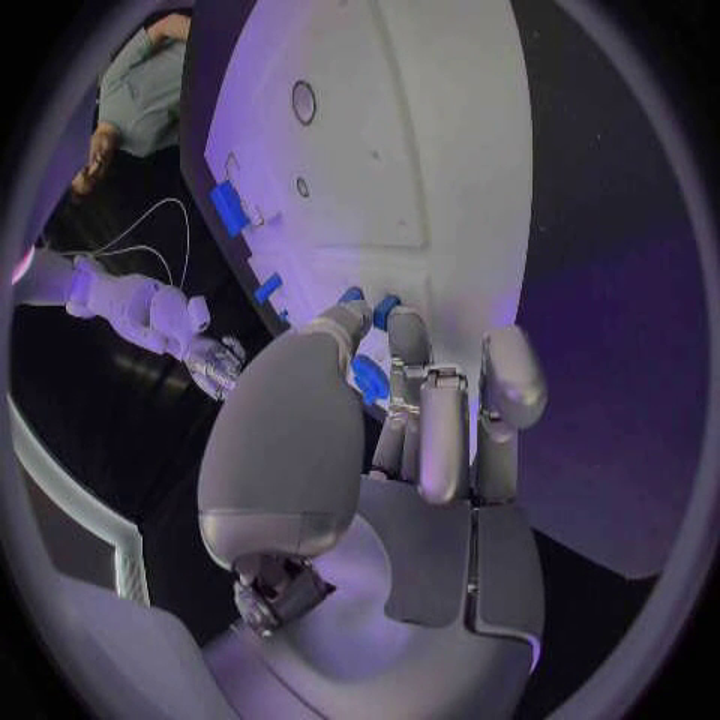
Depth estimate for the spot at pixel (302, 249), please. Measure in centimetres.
18.8 centimetres
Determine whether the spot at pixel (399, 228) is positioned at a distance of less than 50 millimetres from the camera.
nope
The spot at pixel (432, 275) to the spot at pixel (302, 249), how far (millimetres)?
137 millimetres
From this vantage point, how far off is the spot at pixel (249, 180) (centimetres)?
14.8 centimetres
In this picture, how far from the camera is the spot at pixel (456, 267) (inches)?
3.8 inches
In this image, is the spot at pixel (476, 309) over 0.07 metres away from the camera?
yep
